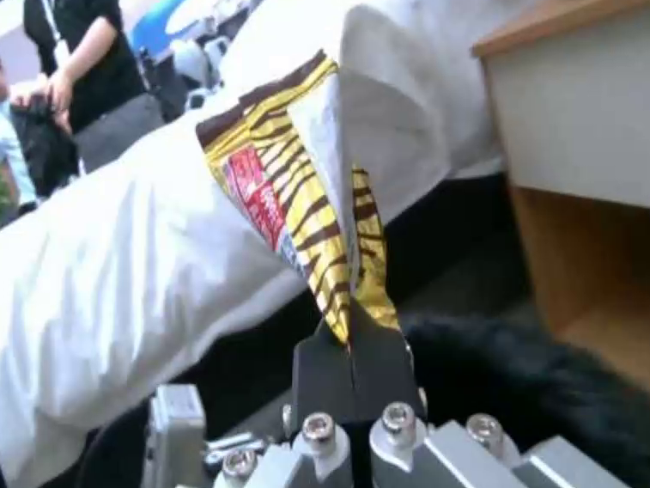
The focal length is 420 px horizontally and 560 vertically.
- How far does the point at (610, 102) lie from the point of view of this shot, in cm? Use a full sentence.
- The point at (610, 102) has a depth from the camera of 40.5 centimetres.
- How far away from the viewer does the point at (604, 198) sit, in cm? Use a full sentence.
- The point at (604, 198) is at a depth of 45.3 centimetres.
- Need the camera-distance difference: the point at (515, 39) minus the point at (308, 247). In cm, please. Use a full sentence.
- Taking the point at (308, 247) as the reference, the point at (515, 39) is farther away by 36.1 centimetres.
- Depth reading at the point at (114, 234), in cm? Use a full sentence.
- In this image, the depth of the point at (114, 234) is roughly 54.6 centimetres.
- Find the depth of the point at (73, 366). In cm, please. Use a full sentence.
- Relative to the camera, the point at (73, 366) sits at a depth of 53.3 centimetres.
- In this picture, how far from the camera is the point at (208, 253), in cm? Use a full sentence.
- From where the picture was taken, the point at (208, 253) is about 55.5 centimetres away.
